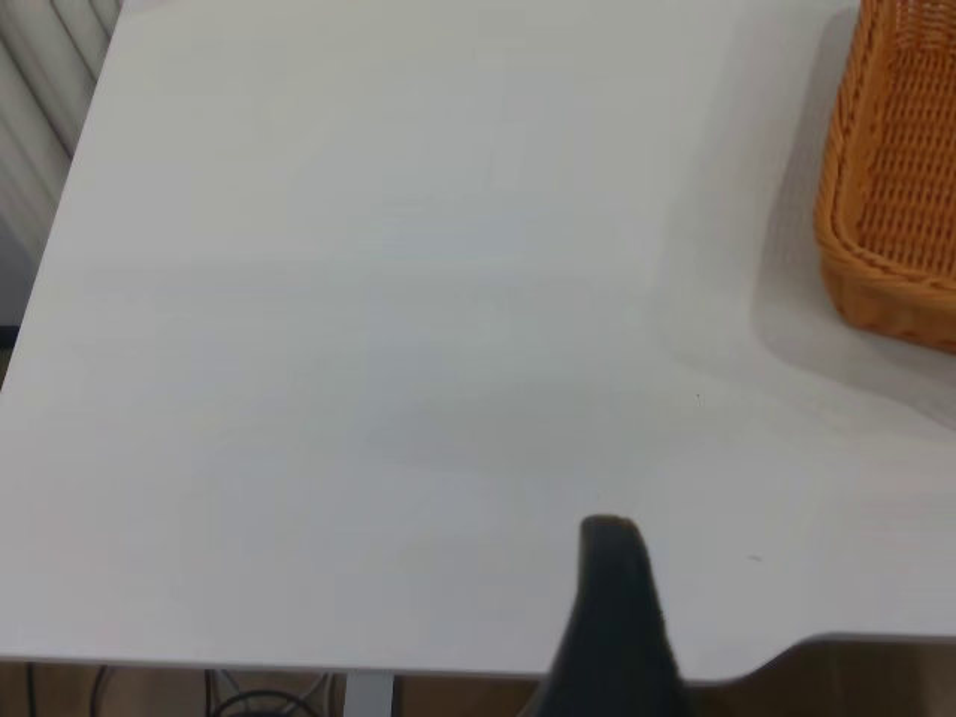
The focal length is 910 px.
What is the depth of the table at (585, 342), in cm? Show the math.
Actual size ≈ 54.8 cm
Edges: (18, 342), (894, 342)
Apparent size = 894 − 18 = 876 px
Depth = focal length × actual size / apparent size = 910 × 54.8 / 876 = 56.9 cm
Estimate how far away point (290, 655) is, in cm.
47.5
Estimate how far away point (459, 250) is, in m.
0.621
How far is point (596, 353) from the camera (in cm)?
57.6
